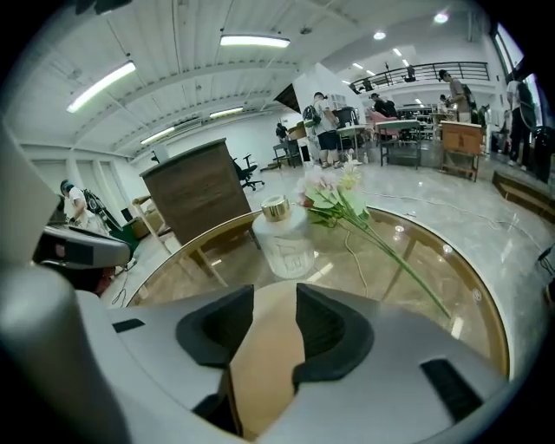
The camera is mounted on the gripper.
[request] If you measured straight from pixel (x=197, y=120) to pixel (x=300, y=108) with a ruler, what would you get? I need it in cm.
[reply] 329.6 centimetres
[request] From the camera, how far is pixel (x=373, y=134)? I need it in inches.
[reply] 84.5 inches
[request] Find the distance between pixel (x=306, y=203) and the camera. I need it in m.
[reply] 0.219 metres
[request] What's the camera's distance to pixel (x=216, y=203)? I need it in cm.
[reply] 68.1 centimetres
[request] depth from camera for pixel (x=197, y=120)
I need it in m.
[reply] 3.290 metres
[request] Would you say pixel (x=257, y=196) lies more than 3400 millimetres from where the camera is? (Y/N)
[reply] N
